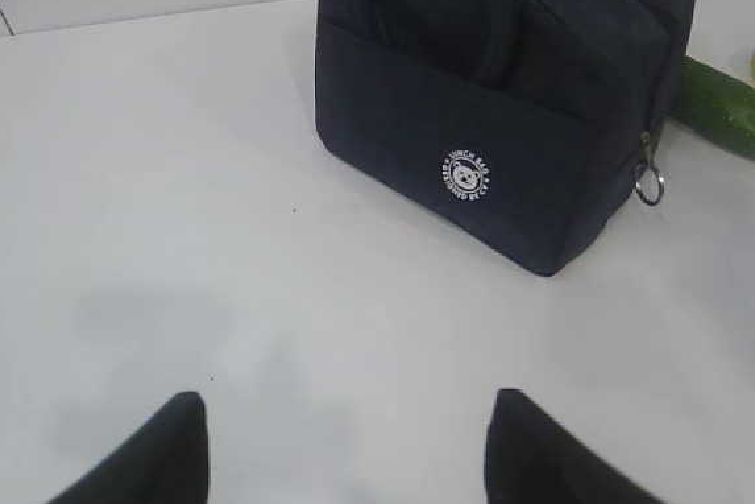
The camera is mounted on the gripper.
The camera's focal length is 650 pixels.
(1) Please state the horizontal and vertical adjustment that aligns the gripper's axis with the shut lunch bag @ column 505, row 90. (in mm)
Solution: 91 millimeters to the right, 34 millimeters up
(2) What's the remaining forward stroke to the shut lunch bag? (in mm)
Solution: 274 millimeters
